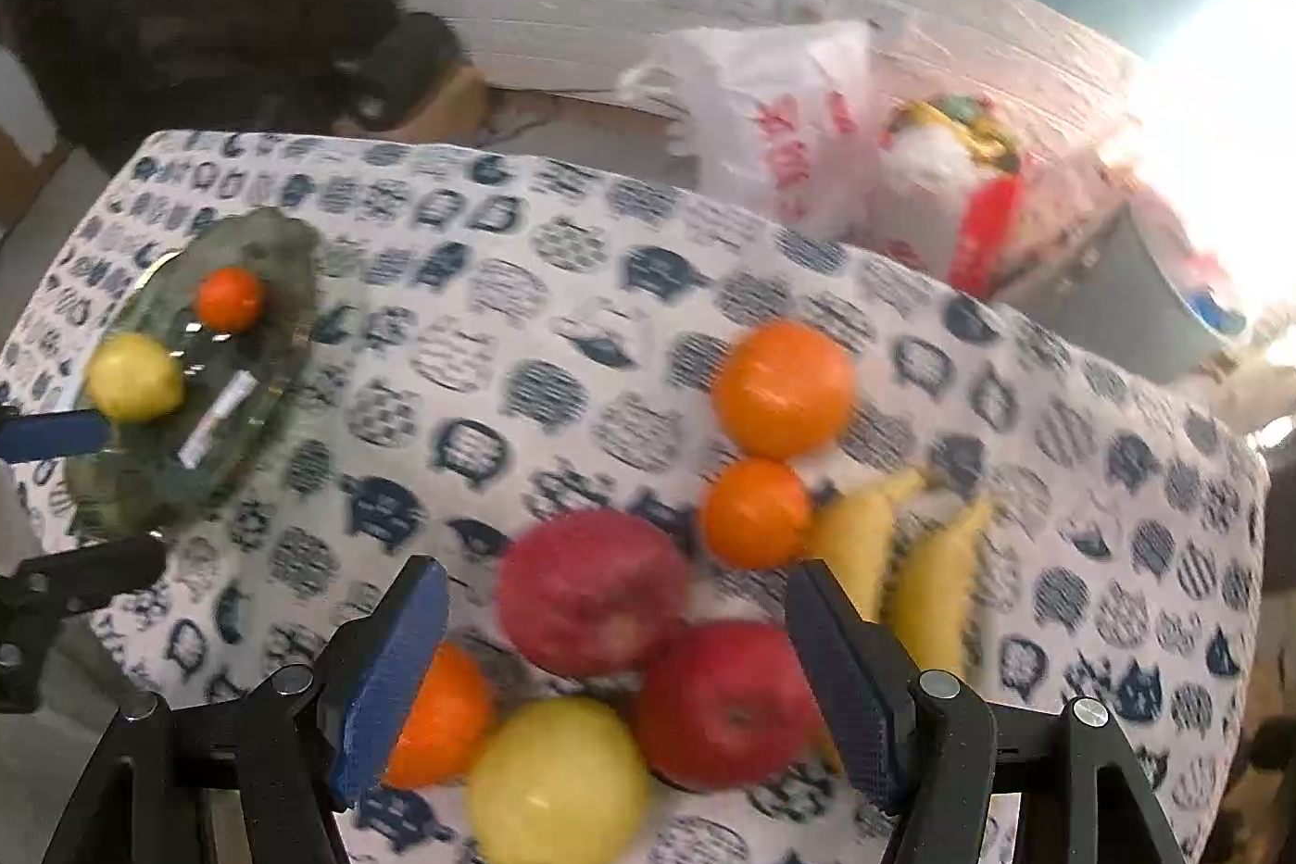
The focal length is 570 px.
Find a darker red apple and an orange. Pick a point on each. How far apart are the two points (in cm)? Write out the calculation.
Darker red apple: pixel (591, 591), depth ≈ 19.1 cm
Orange: pixel (786, 386), depth ≈ 23.3 cm
Difference across the image ≈ 10.9 cm
Depth difference = 23.3 - 19.1 = 4.2 cm
Total distance = √(difference across the image² + depth difference²) = √(10.9² + 4.2²) = 11.7 cm
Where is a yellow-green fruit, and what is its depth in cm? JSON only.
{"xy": [559, 782], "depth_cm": 16.7}
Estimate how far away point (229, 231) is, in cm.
34.5
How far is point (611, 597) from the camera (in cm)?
19.1
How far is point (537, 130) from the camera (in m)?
0.899
